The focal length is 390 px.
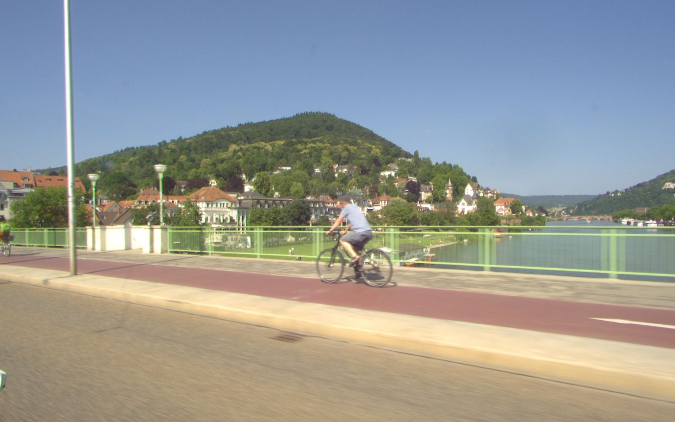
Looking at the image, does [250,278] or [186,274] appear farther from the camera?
[186,274]

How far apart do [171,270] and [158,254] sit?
5.48 metres

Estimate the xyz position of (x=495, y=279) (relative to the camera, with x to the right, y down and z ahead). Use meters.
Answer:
(3.33, 1.39, 8.01)

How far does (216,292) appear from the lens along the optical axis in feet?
24.2

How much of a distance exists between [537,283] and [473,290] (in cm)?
156

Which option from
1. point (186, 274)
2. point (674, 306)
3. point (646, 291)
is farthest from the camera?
point (186, 274)

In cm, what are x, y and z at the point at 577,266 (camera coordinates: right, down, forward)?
(512, 115, 808)

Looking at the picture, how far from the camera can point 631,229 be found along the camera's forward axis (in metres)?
7.54

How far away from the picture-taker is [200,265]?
448 inches

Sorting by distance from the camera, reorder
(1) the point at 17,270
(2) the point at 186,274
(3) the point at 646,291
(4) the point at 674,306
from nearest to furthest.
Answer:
1. (4) the point at 674,306
2. (3) the point at 646,291
3. (2) the point at 186,274
4. (1) the point at 17,270

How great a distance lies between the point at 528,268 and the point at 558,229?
1.05m

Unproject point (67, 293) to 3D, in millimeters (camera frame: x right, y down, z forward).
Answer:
(-5993, 1766, 8736)

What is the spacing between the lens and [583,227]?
26.0ft

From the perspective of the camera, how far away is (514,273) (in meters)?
8.78

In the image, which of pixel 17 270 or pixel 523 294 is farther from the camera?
pixel 17 270

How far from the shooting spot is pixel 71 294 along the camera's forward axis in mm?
8564

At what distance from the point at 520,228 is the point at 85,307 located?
9.01 meters

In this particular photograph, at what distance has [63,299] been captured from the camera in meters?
8.06

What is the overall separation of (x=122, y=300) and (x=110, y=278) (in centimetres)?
200

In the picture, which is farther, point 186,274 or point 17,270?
point 17,270

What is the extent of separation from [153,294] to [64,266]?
668 cm

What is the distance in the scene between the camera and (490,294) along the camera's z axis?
6.64 meters

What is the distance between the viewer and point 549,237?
829 centimetres
